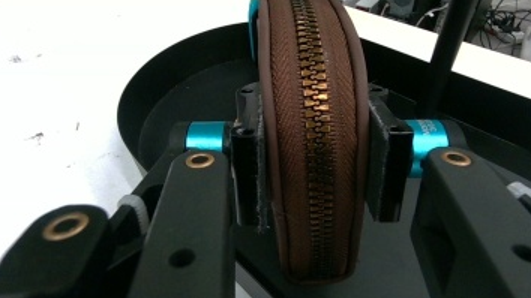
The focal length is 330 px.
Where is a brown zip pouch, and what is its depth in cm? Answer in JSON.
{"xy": [312, 74], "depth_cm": 7.7}
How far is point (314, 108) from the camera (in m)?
0.08
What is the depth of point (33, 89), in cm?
23.9
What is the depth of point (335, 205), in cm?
8.3
